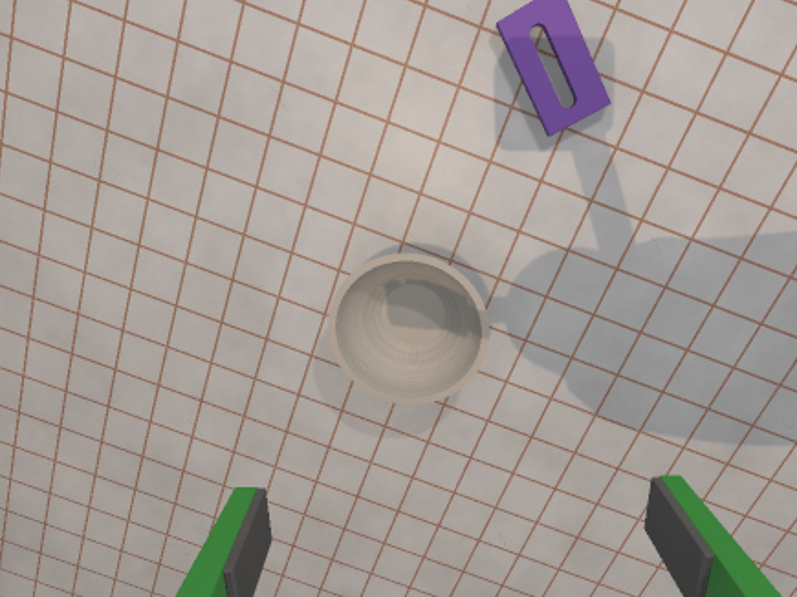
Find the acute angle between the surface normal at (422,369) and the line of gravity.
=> roughly 48 degrees
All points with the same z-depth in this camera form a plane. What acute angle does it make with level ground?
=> roughly 20 degrees
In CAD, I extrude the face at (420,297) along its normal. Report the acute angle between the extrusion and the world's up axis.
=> roughly 1 degree
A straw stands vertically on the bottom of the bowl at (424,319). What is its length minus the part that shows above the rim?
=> roughly 1 in
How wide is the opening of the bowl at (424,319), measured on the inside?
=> roughly 3 in
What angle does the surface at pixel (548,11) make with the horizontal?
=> roughly 0 degrees
